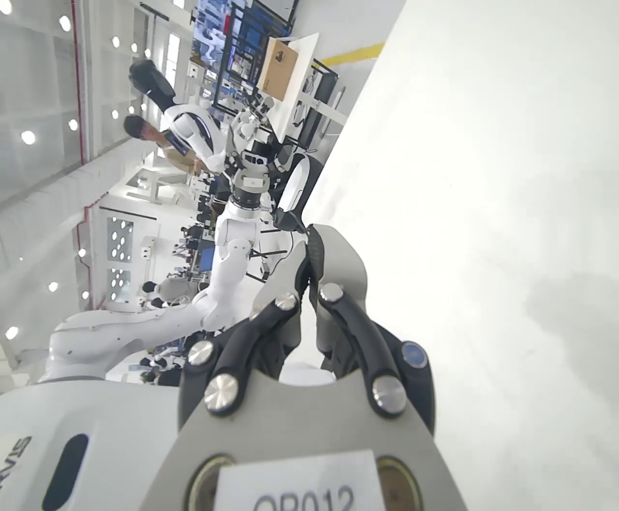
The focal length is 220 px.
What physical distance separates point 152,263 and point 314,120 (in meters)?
4.44

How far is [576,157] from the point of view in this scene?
0.628 feet

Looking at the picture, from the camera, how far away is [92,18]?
3.04 metres

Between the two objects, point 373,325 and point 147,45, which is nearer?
point 373,325

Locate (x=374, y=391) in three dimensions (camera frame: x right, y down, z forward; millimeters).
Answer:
(13, 40, 56)

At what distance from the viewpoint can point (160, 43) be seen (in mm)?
3941

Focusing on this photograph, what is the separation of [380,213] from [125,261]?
556.3 centimetres

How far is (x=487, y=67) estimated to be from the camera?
272mm

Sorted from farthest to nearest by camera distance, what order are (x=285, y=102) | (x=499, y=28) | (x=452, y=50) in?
(x=285, y=102) > (x=452, y=50) > (x=499, y=28)

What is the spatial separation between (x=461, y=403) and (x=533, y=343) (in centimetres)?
10.2

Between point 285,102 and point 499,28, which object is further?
point 285,102

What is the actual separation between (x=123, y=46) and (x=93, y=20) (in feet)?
2.46

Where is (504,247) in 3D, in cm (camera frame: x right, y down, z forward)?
(19.1, 0.9, 22.7)

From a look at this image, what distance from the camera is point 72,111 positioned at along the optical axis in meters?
3.28

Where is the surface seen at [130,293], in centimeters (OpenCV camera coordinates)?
(-392.7, 110.2, 435.6)

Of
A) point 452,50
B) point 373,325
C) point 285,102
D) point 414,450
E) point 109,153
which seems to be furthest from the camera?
point 109,153

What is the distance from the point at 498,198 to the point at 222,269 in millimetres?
559

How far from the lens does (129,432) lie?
309mm

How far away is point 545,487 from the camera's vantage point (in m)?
0.17

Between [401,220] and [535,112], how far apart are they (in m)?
0.19

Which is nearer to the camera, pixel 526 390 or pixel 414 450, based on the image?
pixel 414 450

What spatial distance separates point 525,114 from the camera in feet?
0.75

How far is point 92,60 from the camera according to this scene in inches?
127.92
